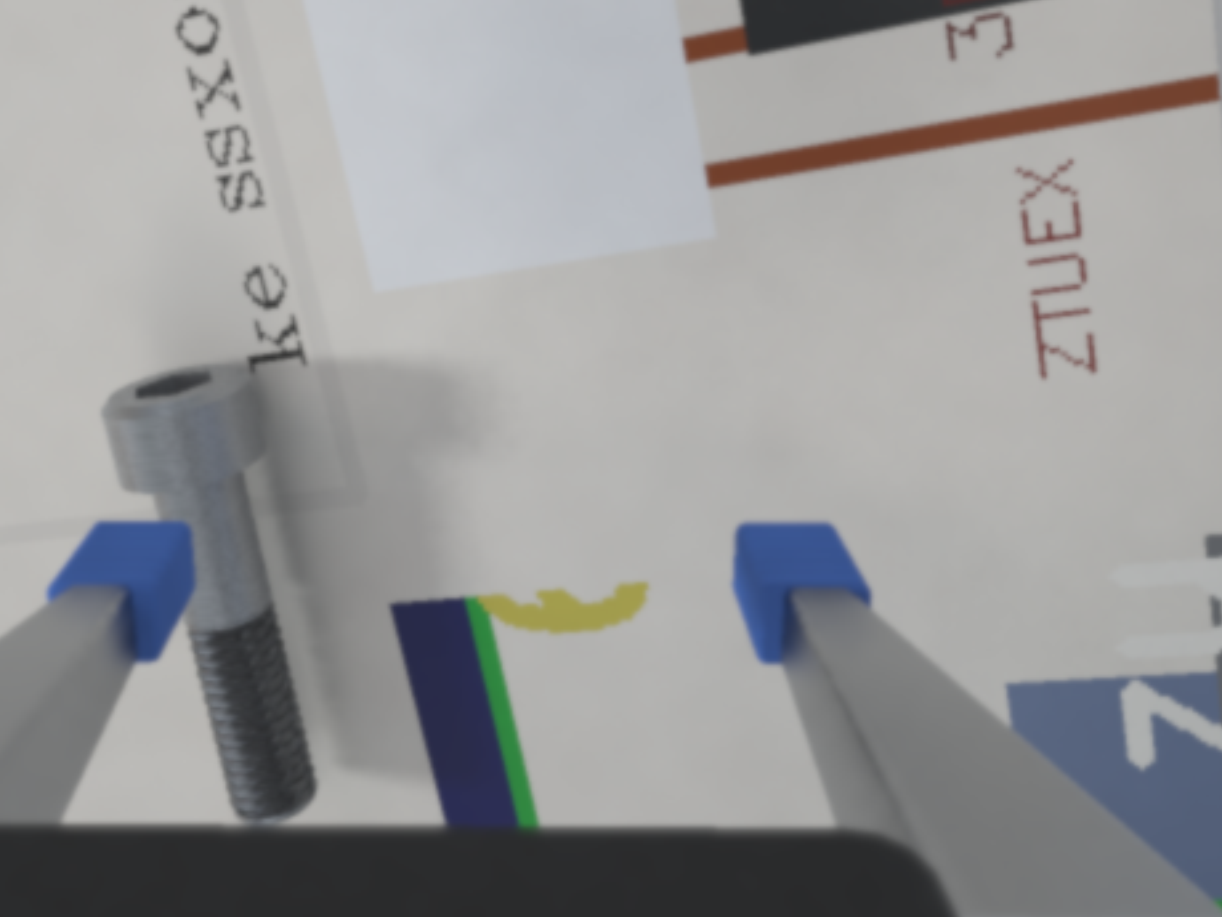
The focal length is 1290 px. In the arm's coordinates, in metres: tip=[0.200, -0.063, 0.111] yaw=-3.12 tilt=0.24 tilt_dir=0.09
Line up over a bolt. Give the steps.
Bolt: at (232, 591)
Going straight down, the gripper lands at: (585, 354)
Gap right in the image ≈ -0.056 m
Gap up in the image ≈ -0.041 m
Image right, in the arm's axes = (cos(yaw), sin(yaw)) = (cos(-3.12), sin(-3.12)) = (-1.000, -0.022)
Image up, in the arm's axes = (-sin(yaw), cos(yaw)) = (0.022, -1.000)
Move = gap right × image right + gap up × image up = -0.056 × (-1.000, -0.022) + (-0.041) × (0.022, -1.000) = (0.055, 0.042) m
Target = tip + move = (0.200, -0.063) + (0.055, 0.042) = (0.255, -0.021) m
Length of the move = √(0.055² + 0.042²) = 0.069 m
Lined up before moving (within 0.02 m)? 0.069 ≥ 0.02, so no
